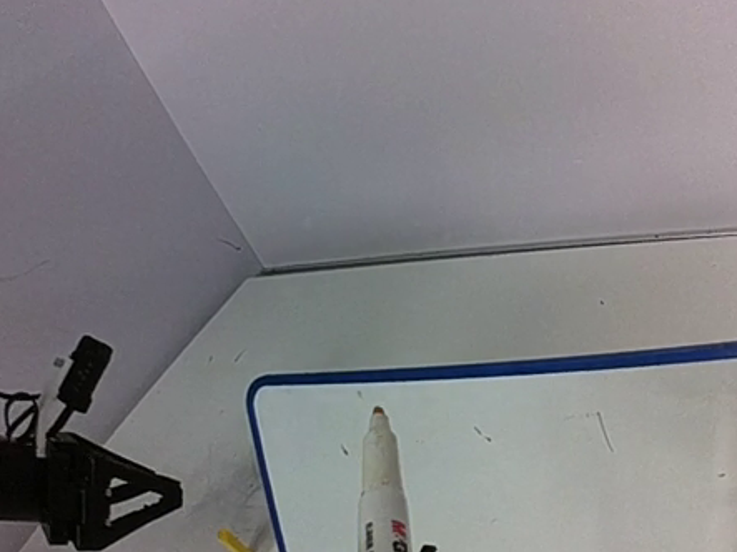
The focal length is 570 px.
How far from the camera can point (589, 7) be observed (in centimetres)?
49.5

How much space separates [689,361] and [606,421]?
0.140ft

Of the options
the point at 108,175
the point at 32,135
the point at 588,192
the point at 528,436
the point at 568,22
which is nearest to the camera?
the point at 528,436

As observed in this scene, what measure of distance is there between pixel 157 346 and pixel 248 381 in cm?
26.3

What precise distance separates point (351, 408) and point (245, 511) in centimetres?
30.9

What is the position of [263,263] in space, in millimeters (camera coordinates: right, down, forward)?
(-199, -24, 1076)

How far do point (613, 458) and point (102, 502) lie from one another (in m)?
0.311

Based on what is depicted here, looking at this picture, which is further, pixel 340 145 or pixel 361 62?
pixel 340 145

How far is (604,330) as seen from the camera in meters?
0.507

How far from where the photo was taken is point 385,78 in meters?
0.675

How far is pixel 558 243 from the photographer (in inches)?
27.37

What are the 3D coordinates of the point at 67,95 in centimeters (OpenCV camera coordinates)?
(-46.9, -28.4, 78.1)

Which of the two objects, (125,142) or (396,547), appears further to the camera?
(125,142)

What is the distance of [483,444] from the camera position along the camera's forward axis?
0.249 metres

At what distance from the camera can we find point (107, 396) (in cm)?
81.9

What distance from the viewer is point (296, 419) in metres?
0.314

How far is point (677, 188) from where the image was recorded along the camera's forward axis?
56.7 cm

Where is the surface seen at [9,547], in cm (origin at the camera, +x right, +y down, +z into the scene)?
(-52.1, 38.3, 64.7)

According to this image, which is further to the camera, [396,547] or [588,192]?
[588,192]

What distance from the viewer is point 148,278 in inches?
35.19

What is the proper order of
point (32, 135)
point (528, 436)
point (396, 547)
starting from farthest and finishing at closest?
point (32, 135), point (528, 436), point (396, 547)

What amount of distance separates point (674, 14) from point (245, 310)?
732 mm

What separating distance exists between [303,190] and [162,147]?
0.881ft
